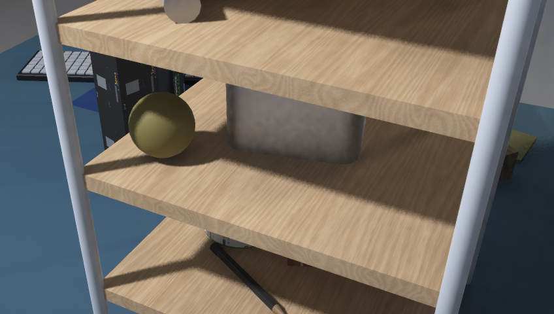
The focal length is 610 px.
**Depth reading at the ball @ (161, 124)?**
49.6 cm

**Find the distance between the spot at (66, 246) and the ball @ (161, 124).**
42.8 cm

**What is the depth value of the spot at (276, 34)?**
43.0 cm

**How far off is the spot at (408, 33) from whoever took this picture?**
43.9 cm

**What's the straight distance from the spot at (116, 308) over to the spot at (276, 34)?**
46.7 cm

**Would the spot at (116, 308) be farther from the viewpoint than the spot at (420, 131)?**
yes

